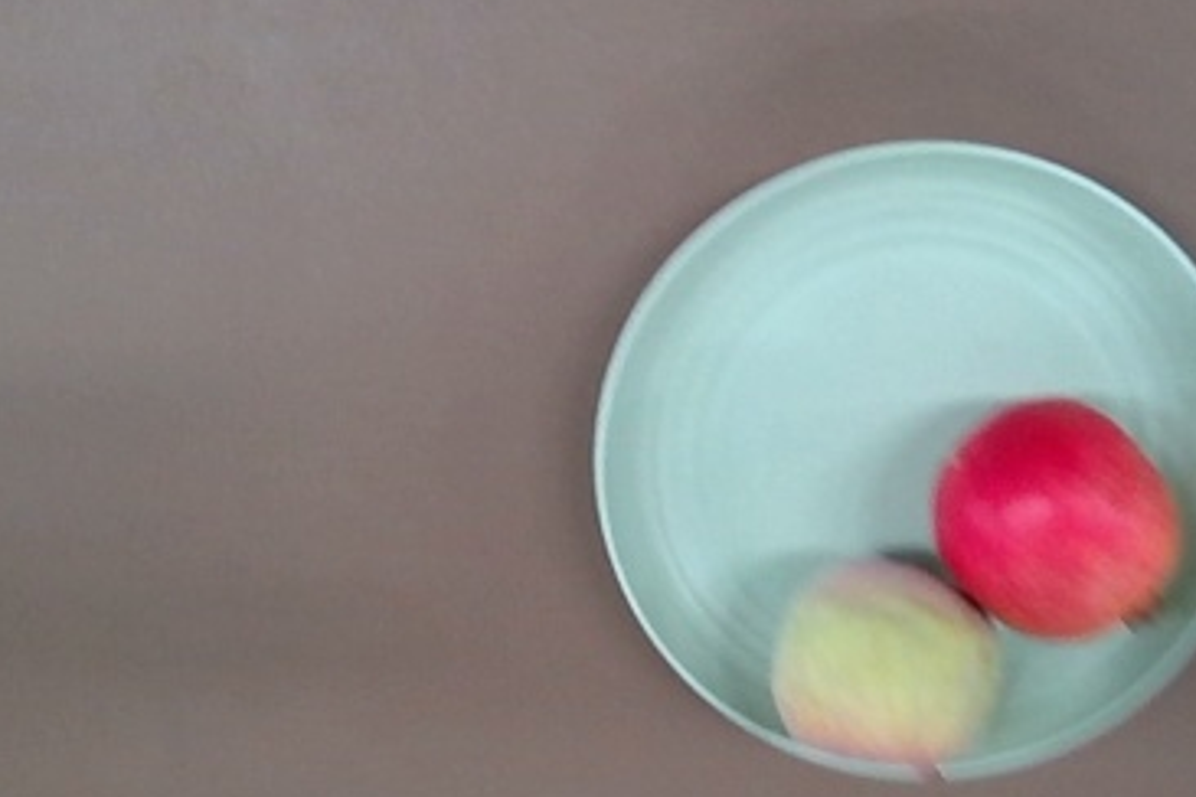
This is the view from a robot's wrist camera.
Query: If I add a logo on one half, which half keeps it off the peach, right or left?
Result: left
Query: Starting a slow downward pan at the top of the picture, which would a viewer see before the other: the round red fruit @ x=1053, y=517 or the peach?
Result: the round red fruit
